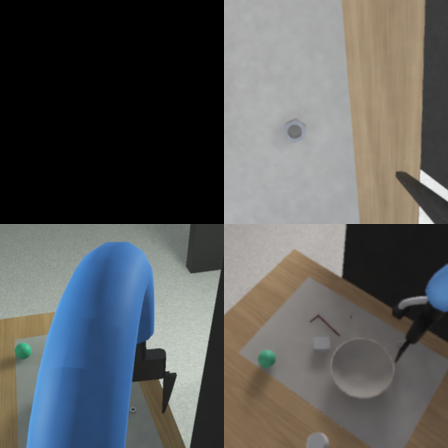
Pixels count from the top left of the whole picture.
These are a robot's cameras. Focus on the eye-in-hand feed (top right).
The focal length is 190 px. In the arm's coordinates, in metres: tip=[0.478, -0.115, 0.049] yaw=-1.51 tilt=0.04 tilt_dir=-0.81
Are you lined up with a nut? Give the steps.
Nut: pixel (295, 137)
Where the gripper would land: (304, 162)
Gap right in the image: about -0.006 m
Gap up in the image: about 0.019 m
Image right, in the arm's axes = (cos(yaw), sin(yaw)) = (cos(-1.51), sin(-1.51)) = (0.061, -0.998)
Image up, in the arm's axes = (-sin(yaw), cos(yaw)) = (0.998, 0.061)
Move = gap right * image right + gap up * image up = -0.006 * (0.061, -0.998) + 0.019 * (0.998, 0.061) = (0.019, 0.007) m
Goal = tip + move = (0.478, -0.115) + (0.019, 0.007) = (0.497, -0.108) m
Length of the move = sqrt(0.019^2 + 0.007^2) = 0.02025 m
Lined up (within 0.02 m)? 0.02025 >= 0.02, so no
